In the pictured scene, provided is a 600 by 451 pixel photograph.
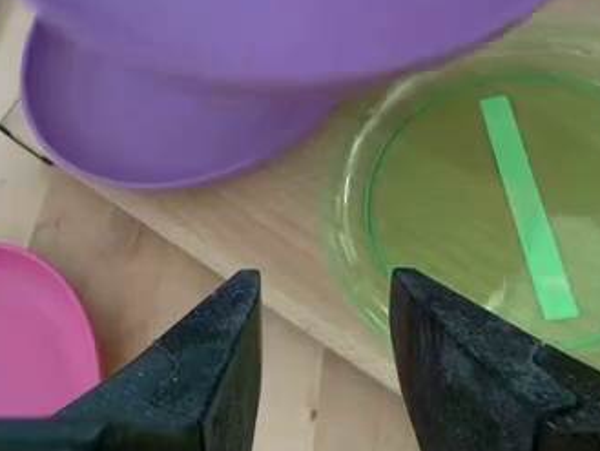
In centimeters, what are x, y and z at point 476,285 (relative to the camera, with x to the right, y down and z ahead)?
(6.8, 2.3, 23.1)

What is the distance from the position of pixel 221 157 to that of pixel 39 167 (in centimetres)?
16.8

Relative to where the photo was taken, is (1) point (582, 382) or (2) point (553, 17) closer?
(1) point (582, 382)

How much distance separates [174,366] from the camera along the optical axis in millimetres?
70

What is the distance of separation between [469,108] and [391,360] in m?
0.115

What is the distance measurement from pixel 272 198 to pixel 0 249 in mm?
165

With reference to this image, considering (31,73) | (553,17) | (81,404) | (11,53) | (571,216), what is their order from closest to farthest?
(81,404), (571,216), (553,17), (31,73), (11,53)

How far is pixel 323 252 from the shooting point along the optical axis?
0.253m

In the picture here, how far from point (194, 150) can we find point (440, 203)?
0.381 ft

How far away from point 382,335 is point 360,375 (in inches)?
1.72

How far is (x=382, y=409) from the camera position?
26.1cm

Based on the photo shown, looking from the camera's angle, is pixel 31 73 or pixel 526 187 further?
pixel 31 73

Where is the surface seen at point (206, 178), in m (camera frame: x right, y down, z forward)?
(-0.040, -0.020, 0.249)

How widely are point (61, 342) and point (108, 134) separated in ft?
0.369

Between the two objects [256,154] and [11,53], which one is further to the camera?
[11,53]

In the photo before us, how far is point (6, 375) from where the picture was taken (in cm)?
31.1

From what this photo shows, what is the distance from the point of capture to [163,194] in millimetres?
286

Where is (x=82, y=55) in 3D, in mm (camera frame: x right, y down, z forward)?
(-122, -95, 322)

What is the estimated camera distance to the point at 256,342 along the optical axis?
0.094 meters

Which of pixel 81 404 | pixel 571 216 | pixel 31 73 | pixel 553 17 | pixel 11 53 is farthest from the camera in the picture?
pixel 11 53

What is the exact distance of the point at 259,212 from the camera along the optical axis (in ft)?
0.882

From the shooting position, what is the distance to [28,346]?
0.314m

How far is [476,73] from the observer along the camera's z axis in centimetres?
26.7
